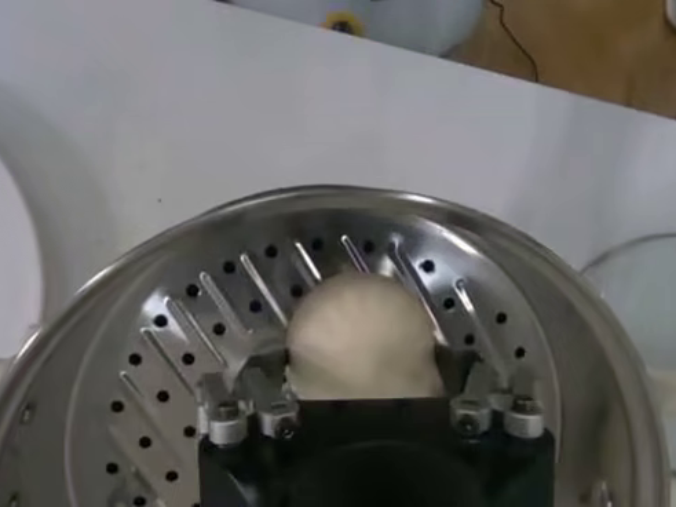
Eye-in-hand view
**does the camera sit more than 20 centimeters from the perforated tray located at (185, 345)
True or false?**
True.

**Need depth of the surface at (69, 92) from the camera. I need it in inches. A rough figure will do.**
14 inches.

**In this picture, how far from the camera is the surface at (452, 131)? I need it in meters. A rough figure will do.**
0.39 meters.

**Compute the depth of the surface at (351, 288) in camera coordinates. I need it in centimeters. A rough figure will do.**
24 centimeters.

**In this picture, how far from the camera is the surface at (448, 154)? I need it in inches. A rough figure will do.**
16 inches.

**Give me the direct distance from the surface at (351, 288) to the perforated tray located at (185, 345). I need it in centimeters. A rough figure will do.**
9 centimeters.

